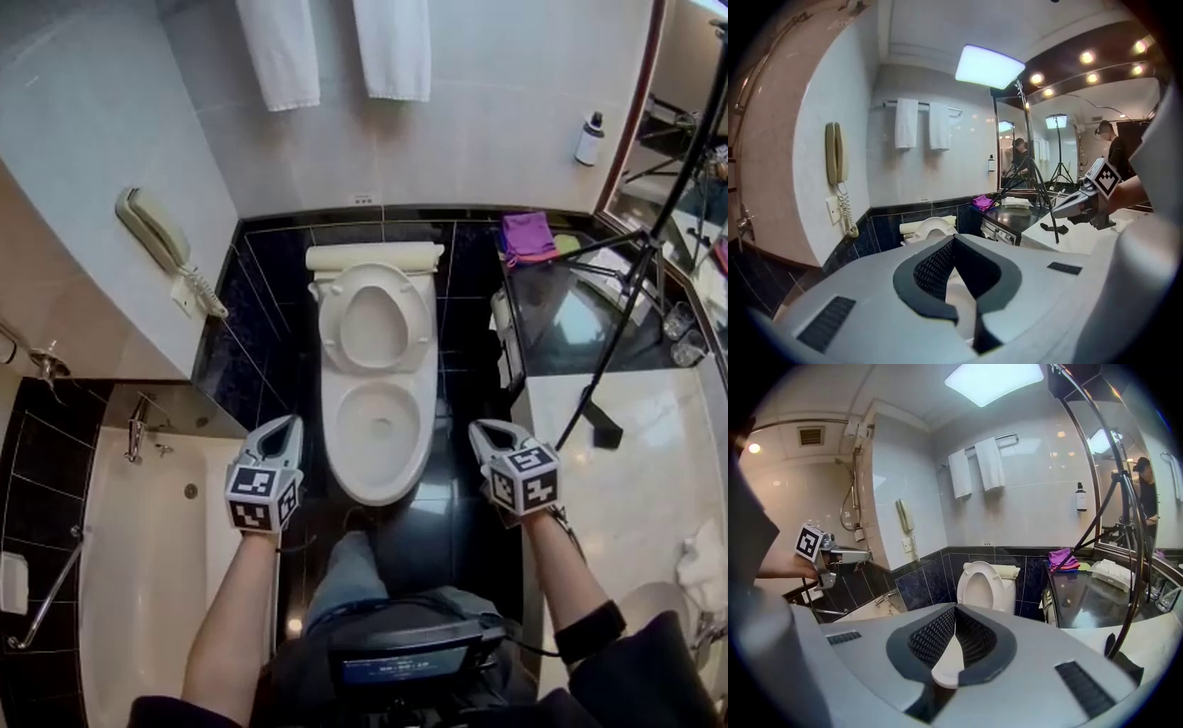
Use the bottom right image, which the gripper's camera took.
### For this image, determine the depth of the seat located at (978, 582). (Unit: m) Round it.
Approximately 0.71 metres.

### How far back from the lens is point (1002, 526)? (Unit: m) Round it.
Approximately 0.71 metres.

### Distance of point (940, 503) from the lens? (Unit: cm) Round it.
Approximately 94 centimetres.

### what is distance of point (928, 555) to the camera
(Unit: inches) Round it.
Approximately 34 inches.

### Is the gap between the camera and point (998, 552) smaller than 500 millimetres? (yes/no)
No.

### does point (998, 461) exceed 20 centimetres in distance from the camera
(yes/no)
Yes.

